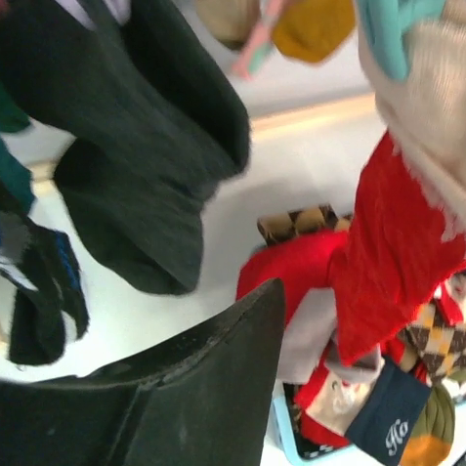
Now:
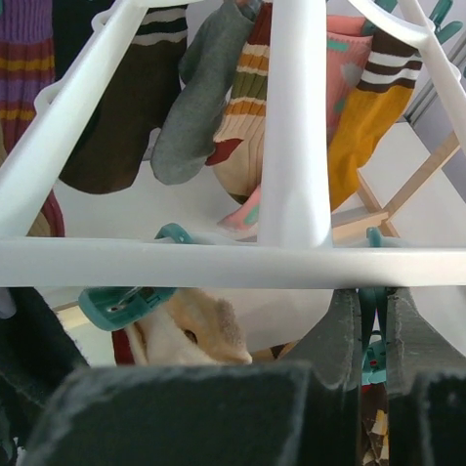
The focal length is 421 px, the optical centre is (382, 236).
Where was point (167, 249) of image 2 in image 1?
moved
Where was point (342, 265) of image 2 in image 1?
moved
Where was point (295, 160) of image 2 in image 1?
out of view
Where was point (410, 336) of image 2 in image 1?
on the gripper
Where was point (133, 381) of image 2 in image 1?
on the gripper
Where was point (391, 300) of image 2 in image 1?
on the gripper
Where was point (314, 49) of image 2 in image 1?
out of view
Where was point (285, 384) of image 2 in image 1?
on the gripper
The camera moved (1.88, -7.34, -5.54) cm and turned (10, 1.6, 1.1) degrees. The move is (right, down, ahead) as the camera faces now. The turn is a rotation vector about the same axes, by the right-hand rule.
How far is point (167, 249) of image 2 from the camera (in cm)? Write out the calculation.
In image 1: it moved, so can't triangulate
Depth by eye ≈ 12.0 cm
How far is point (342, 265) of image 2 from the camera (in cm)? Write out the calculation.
In image 1: it moved, so can't triangulate
Depth by eye ≈ 12.8 cm
